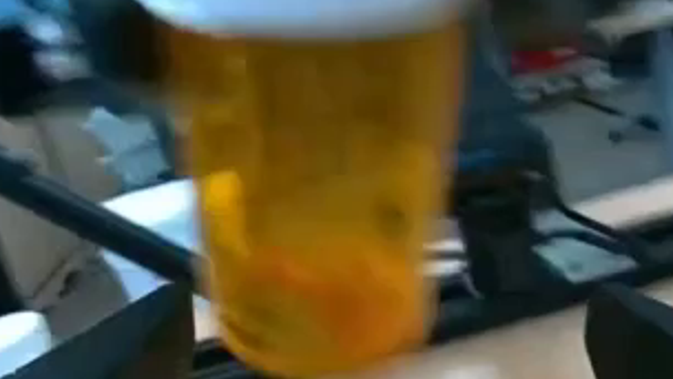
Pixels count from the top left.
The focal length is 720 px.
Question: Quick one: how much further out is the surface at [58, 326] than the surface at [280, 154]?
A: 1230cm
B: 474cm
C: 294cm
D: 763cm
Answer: C

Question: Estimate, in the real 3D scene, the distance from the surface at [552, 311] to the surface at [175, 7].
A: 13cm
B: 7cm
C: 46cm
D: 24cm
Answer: C

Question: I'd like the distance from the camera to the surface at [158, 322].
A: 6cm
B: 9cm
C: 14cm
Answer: B

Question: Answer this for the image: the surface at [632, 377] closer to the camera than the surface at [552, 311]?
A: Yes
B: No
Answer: A

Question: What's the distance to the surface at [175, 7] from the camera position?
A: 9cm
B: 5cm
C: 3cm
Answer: A

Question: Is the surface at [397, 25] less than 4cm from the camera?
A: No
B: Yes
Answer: A

